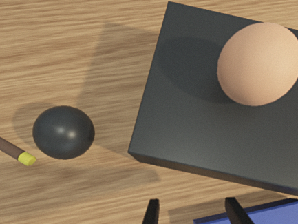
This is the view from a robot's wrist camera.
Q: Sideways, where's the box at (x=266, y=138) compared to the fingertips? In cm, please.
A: right by 4.7 cm
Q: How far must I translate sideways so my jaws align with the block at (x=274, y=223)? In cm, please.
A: right by 6.5 cm
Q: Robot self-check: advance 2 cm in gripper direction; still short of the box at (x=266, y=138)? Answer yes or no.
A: no
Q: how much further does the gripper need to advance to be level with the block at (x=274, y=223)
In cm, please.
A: 1.6 cm
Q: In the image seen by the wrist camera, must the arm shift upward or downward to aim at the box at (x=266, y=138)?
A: up
